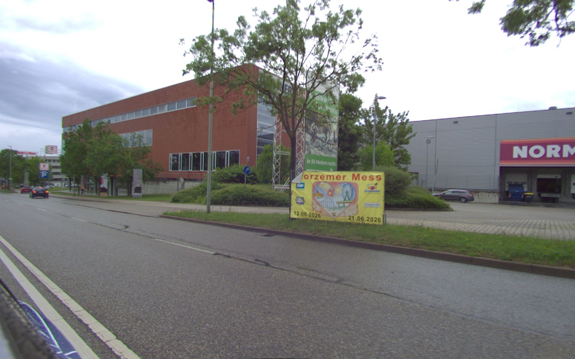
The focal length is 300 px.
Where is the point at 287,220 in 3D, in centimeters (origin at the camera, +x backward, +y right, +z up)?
(-1140, 16, -156)

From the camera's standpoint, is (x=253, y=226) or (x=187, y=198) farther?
(x=187, y=198)

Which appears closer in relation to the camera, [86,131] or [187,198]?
[187,198]

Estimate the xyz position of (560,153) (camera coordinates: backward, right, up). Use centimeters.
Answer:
(-3934, 3656, 318)

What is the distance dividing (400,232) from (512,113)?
46.1m

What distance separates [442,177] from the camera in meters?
47.7

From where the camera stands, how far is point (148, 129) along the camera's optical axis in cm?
4889

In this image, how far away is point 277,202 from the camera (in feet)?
64.9

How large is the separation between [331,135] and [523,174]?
4045cm

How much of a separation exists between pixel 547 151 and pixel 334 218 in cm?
4504

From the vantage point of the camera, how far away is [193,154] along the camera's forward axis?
41.5 metres

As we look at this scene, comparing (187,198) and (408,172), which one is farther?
(187,198)

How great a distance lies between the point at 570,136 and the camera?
127 feet

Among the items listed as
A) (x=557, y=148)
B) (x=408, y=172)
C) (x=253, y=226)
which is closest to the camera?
(x=253, y=226)

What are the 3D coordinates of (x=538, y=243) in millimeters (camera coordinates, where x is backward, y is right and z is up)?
(-6755, 5766, -1420)

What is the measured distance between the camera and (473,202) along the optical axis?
131 feet

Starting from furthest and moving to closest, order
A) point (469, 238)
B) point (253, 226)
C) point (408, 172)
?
point (408, 172), point (253, 226), point (469, 238)

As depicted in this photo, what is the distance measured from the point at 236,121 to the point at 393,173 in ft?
74.7

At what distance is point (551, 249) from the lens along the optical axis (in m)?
6.15

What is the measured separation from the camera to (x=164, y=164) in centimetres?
4585

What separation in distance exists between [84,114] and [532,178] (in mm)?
83950

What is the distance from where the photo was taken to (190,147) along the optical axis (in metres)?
42.1

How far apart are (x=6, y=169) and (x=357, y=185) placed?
91536 millimetres
